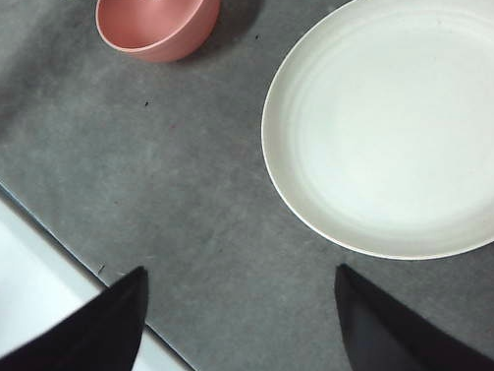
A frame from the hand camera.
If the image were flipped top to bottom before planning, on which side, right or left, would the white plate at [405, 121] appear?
right

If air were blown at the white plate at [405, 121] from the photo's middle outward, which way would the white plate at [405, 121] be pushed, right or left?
right

